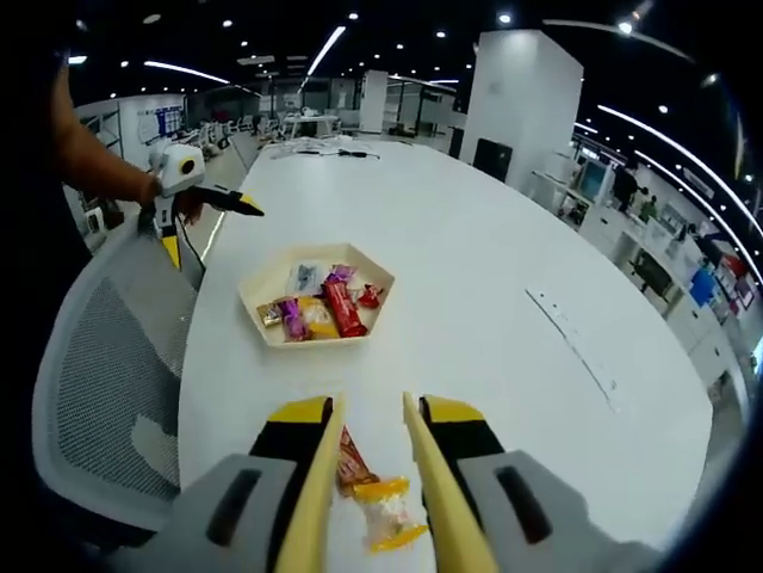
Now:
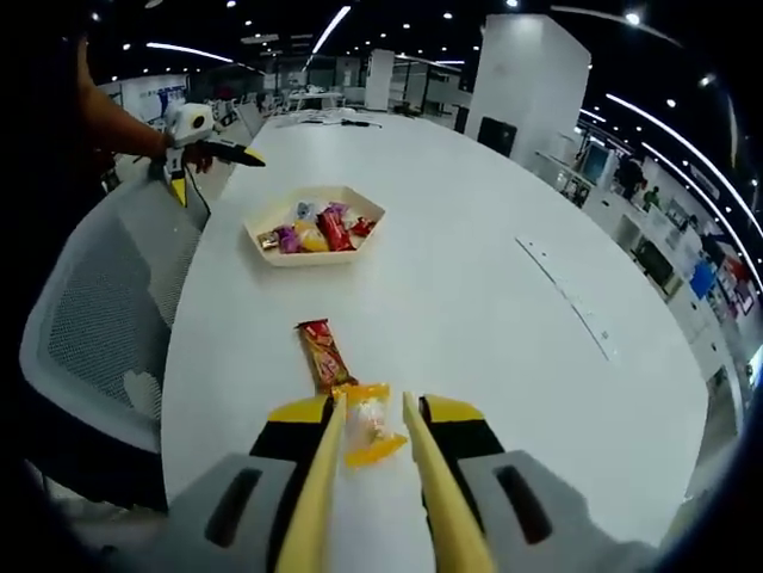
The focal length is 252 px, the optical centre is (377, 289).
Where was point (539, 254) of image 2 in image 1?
[550, 307]
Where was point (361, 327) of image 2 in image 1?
[377, 419]
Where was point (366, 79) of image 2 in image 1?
[361, 101]
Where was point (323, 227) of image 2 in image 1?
[328, 300]
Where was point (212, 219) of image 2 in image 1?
[208, 276]
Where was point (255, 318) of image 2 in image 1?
[265, 409]
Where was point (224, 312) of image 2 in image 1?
[231, 400]
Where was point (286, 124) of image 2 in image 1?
[282, 155]
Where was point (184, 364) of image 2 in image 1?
[197, 455]
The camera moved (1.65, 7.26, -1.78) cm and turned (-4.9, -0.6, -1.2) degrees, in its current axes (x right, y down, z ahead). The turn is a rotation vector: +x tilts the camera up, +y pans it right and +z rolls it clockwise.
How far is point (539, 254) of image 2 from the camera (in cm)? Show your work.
In image 1: (550, 307)
Lens distortion: too large to triangulate
Estimated depth ≈ 41.7 cm
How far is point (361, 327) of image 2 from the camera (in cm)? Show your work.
In image 1: (377, 419)
Lens distortion: too large to triangulate
Estimated depth ≈ 26.3 cm
